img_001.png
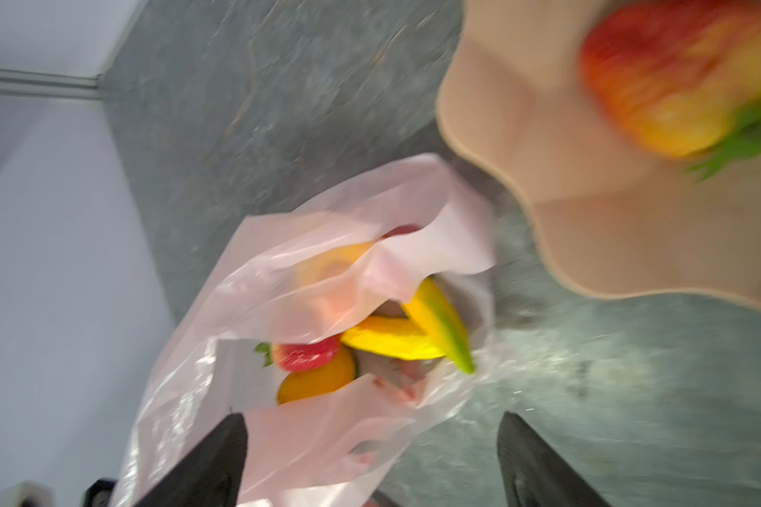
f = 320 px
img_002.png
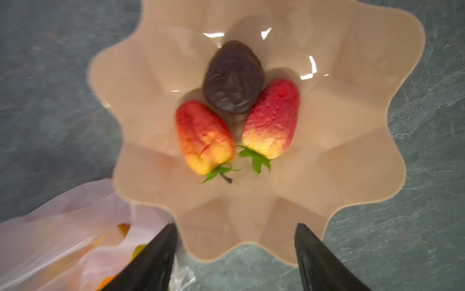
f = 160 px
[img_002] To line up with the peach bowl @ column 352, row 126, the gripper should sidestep right.
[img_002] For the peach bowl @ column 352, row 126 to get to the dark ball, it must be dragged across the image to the left.
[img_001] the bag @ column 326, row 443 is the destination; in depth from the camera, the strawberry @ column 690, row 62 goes farther
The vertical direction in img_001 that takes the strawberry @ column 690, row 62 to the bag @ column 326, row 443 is down.
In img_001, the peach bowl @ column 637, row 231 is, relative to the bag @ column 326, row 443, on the right.
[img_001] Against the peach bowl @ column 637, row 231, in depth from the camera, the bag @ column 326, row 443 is farther.
